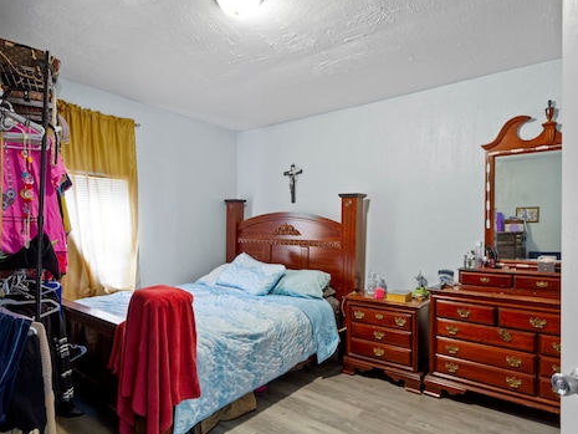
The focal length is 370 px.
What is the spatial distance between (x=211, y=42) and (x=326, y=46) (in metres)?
0.76

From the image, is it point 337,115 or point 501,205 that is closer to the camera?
point 501,205

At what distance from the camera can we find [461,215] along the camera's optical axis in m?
3.23

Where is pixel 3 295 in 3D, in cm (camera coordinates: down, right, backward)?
(41, -152, -178)

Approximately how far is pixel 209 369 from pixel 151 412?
1.36 feet

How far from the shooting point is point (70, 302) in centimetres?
250

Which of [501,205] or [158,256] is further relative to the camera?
[158,256]

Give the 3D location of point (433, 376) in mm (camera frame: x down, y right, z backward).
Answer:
(1189, 1056, -2847)

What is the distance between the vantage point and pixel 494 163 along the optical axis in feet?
10.1

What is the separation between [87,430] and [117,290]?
1.33 m

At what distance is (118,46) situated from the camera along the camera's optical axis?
7.78 feet

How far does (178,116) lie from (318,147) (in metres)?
1.54

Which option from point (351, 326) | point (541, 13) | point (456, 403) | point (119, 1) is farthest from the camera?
point (351, 326)

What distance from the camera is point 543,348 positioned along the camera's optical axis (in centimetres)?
250

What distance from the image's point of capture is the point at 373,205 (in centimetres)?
367

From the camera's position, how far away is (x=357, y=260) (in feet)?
11.7

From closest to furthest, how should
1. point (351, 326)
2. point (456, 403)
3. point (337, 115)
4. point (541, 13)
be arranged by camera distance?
point (541, 13) → point (456, 403) → point (351, 326) → point (337, 115)

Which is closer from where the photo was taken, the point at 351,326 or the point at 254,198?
the point at 351,326

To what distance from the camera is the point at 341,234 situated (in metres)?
3.64

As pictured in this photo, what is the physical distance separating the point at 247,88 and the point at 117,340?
7.54 ft

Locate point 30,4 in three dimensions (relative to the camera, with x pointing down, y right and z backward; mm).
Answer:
(-1139, -1388, -1871)

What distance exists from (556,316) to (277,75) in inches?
98.8

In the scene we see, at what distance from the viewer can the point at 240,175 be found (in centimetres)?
467
